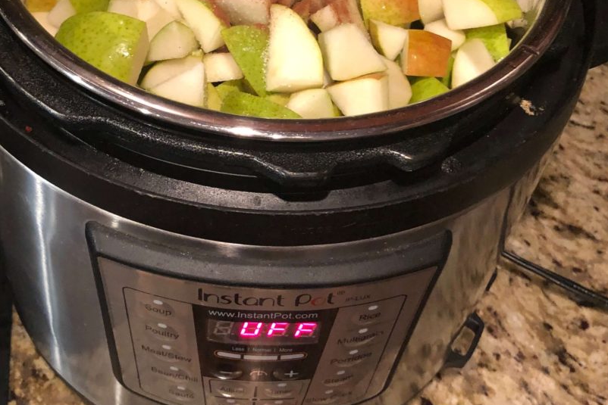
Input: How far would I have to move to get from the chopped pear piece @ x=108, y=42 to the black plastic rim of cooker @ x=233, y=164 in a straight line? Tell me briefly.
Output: Close to 3.4 inches.
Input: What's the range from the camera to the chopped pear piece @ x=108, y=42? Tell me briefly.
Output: Somewhere near 18.1 inches.
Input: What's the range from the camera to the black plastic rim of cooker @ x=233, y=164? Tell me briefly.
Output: Looks like 16.0 inches.
